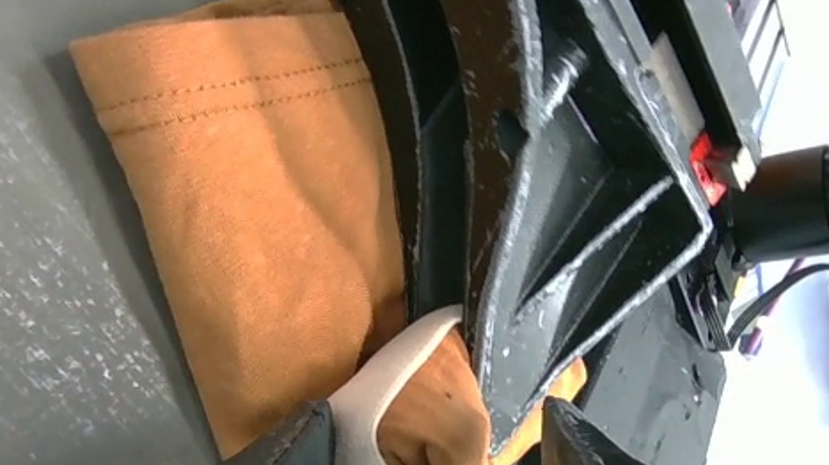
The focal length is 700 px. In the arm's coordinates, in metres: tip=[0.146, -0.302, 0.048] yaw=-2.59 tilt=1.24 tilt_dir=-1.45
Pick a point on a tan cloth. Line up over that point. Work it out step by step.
Tan cloth: at (236, 107)
Going straight down, the gripper lands at: (434, 415)
Offset right in the picture ≈ -0.045 m
Offset up in the picture ≈ 0.058 m
Picture right, in the arm's axes = (cos(yaw), sin(yaw)) = (cos(-2.59), sin(-2.59)) = (-0.852, -0.524)
Picture up, in the arm's axes = (-sin(yaw), cos(yaw)) = (0.524, -0.852)
Move = offset right * picture right + offset up * picture up = -0.045 * (-0.852, -0.524) + 0.058 * (0.524, -0.852) = (0.069, -0.026) m
Target = tip + move = (0.146, -0.302) + (0.069, -0.026) = (0.215, -0.328) m
Length of the move = sqrt(0.069^2 + (-0.026)^2) = 0.074 m
Lined up before the move (within 0.02 m)? 0.074 >= 0.02, so no
